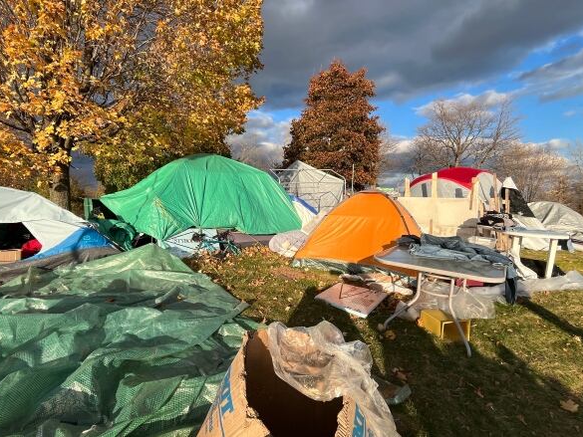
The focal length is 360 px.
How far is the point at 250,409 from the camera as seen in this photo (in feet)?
4.57

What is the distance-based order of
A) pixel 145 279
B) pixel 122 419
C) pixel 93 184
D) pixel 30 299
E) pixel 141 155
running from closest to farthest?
pixel 122 419, pixel 30 299, pixel 145 279, pixel 141 155, pixel 93 184

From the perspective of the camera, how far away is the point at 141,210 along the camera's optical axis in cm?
873

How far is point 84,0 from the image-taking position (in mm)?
6401

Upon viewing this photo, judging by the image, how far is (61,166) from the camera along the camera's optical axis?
27.4 feet

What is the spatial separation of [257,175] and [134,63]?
4664 mm

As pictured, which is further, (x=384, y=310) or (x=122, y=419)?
(x=384, y=310)

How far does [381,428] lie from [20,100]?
8644 mm

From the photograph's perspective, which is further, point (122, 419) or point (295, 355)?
point (122, 419)

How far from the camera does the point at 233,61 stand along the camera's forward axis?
30.3 feet

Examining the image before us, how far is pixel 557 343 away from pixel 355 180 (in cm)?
2125

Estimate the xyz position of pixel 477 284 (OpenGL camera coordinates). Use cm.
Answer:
(323, -115, -652)

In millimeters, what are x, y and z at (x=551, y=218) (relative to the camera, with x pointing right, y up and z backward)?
(10874, 2, -15946)

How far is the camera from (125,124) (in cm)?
793

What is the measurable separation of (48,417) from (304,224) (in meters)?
9.45

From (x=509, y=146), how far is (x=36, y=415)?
129 feet

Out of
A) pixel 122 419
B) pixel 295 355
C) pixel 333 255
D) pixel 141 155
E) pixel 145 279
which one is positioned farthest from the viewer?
pixel 141 155

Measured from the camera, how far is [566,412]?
3.56 meters

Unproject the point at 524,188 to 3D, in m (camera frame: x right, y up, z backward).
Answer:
(20.92, 2.71, -34.03)

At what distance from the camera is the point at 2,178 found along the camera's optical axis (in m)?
11.4

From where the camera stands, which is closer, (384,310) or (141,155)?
(384,310)

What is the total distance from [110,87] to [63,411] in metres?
7.68

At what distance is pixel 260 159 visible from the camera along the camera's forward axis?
41.0 meters
